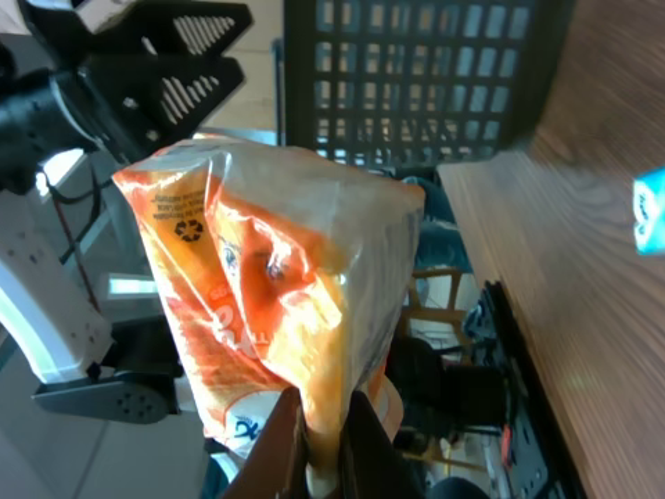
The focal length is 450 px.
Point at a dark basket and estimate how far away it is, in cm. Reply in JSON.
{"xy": [416, 76], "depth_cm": 43.4}
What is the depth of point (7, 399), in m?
2.05
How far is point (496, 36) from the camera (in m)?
0.42
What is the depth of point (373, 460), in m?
0.06
